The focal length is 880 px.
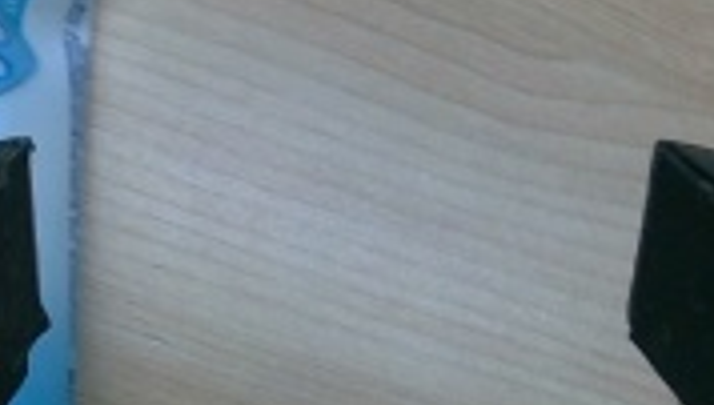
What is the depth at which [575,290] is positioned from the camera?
0.209 m

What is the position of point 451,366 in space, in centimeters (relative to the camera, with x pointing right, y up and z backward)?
(2.0, -3.6, -19.9)

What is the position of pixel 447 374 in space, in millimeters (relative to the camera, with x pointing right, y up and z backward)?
(19, -37, -198)

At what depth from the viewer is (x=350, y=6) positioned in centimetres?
21.0

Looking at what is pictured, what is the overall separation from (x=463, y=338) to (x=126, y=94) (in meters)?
0.093

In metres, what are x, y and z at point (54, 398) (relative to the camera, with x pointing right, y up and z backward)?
(-0.057, -0.037, -0.162)

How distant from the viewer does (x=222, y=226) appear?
7.56 inches

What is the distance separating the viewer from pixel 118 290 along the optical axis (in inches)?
7.24

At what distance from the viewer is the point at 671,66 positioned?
0.227 metres

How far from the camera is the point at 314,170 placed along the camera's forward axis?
199 millimetres

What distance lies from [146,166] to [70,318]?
3.9cm

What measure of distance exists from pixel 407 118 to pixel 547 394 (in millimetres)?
69

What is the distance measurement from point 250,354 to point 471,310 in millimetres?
51

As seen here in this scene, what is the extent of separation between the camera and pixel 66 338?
0.165 metres

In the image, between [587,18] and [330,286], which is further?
[587,18]

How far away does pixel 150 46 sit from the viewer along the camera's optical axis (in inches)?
7.70

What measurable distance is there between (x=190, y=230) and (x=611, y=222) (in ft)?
0.326

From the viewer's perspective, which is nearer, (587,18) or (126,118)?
(126,118)

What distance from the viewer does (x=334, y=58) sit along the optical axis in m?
0.206
